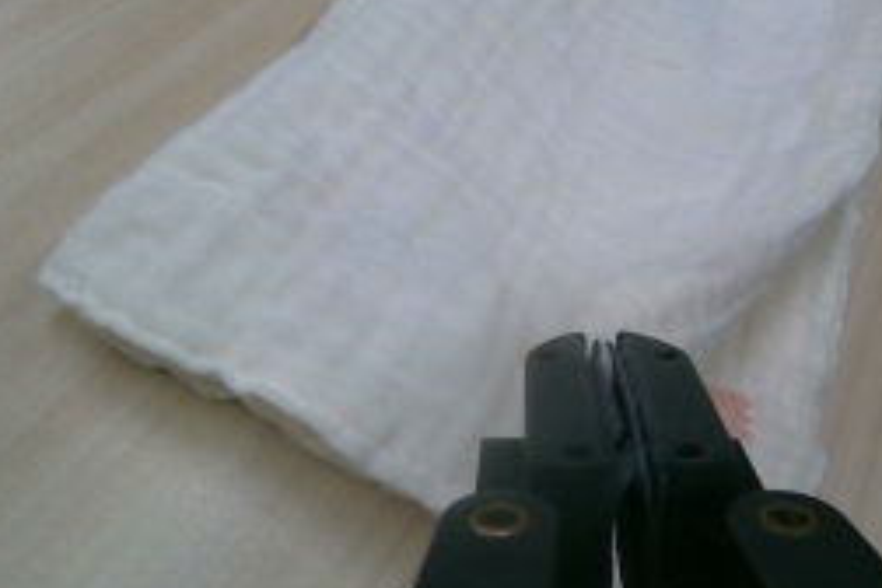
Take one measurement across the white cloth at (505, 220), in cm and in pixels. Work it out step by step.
Physical size ≈ 17.7 cm
Edge pixels: (82, 220), (855, 220)
Size in the image = 855 - 82 = 773 px
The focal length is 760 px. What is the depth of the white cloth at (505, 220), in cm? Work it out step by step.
Depth = focal length · physical size / size in the image = 760 · 17.7 / 773 = 17.4 cm
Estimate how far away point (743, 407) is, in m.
0.156
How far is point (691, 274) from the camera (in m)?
0.166
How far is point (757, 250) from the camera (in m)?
0.174
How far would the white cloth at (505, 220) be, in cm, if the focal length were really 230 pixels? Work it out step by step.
Depth = focal length · physical size / size in the image = 230 · 17.7 / 773 = 5.3 cm
